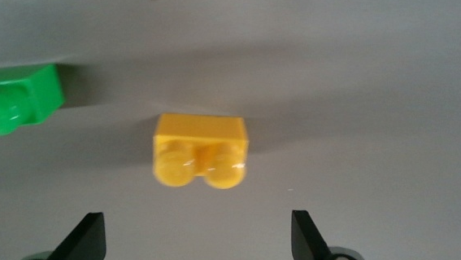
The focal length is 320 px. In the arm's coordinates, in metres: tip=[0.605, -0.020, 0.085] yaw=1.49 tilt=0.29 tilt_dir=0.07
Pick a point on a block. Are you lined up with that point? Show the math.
Block: at (200, 149)
Where the gripper would land: (200, 164)
Offset right in the image ≈ 0.001 m
Offset up in the image ≈ 0.006 m
Image right, in the arm's axes = (cos(yaw), sin(yaw)) = (cos(1.49), sin(1.49)) = (0.081, 0.997)
Image up, in the arm's axes = (-sin(yaw), cos(yaw)) = (-0.997, 0.081)
Move = offset right × image right + offset up × image up = 0.001 × (0.081, 0.997) + 0.006 × (-0.997, 0.081) = (-0.006, 0.001) m
New position = tip + move = (0.605, -0.020) + (-0.006, 0.001) = (0.599, -0.019) m
Distance to move = √((-0.006)² + 0.001²) = 0.006 m
Lined up (within 0.02 m)? 0.006 < 0.02, so yes
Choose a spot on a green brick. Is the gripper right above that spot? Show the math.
Green brick: at (10, 102)
Where the gripper would land: (200, 164)
Offset right in the image ≈ -0.108 m
Offset up in the image ≈ 0.052 m
Image right, in the arm's axes = (cos(yaw), sin(yaw)) = (cos(1.49), sin(1.49)) = (0.081, 0.997)
Image up, in the arm's axes = (-sin(yaw), cos(yaw)) = (-0.997, 0.081)
Move = offset right × image right + offset up × image up = -0.108 × (0.081, 0.997) + 0.052 × (-0.997, 0.081) = (-0.061, -0.103) m
New position = tip + move = (0.605, -0.020) + (-0.061, -0.103) = (0.544, -0.123) m
Distance to move = √((-0.061)² + (-0.103)²) = 0.120 m
Lined up (within 0.02 m)? 0.120 ≥ 0.02, so no
